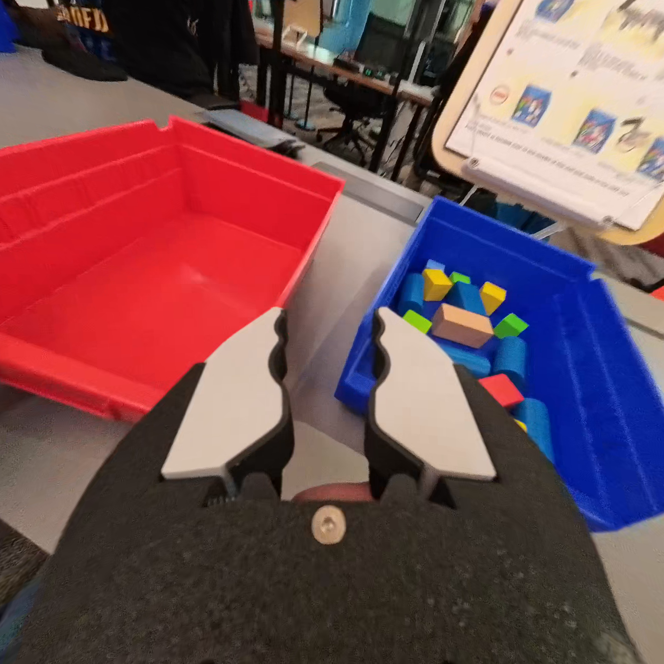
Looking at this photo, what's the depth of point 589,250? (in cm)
It's about 273.4 centimeters away.
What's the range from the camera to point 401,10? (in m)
Maybe 4.486 meters.
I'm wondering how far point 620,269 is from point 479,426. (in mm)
Somewhere around 3703 millimeters.
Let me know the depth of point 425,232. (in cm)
Somewhere near 38.7 centimeters.
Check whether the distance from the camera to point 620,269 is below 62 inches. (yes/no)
no
